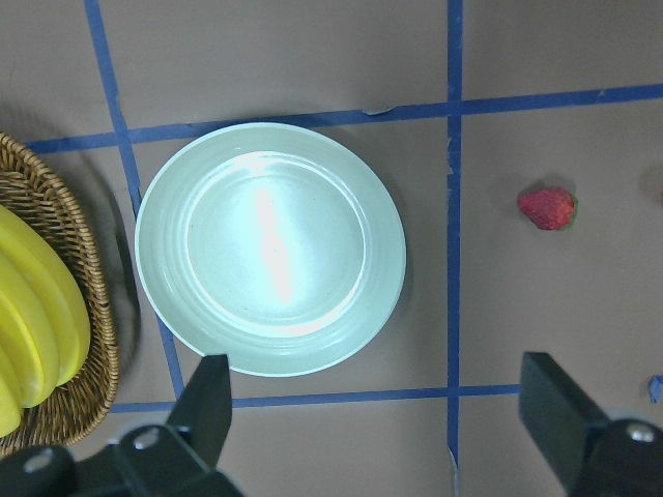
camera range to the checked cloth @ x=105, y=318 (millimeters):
Not in the image
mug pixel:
No mug in view
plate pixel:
x=269, y=249
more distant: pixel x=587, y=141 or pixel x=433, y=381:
pixel x=433, y=381
